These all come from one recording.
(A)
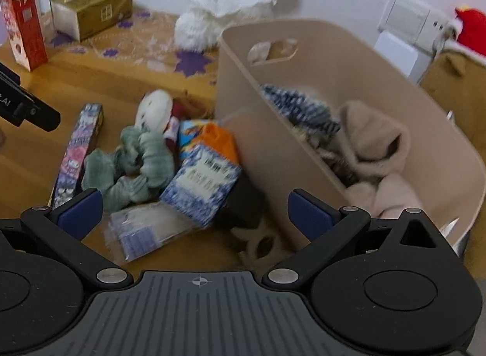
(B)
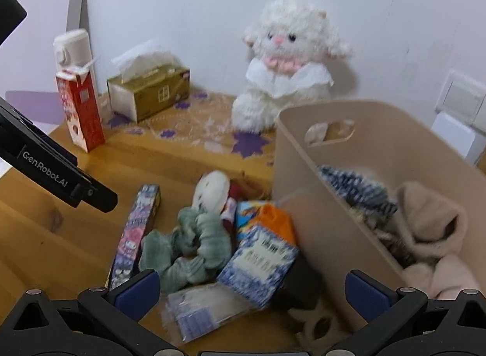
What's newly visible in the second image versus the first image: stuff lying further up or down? Up.
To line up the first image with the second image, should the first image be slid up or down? Down.
